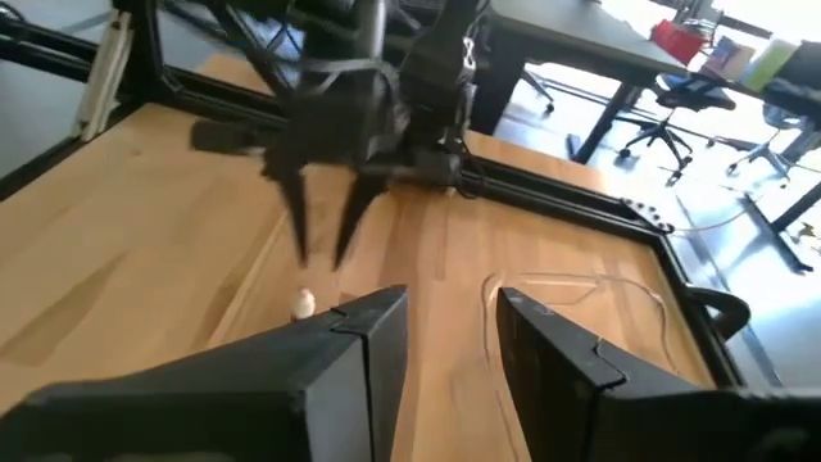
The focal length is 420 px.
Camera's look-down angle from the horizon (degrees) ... 42 deg
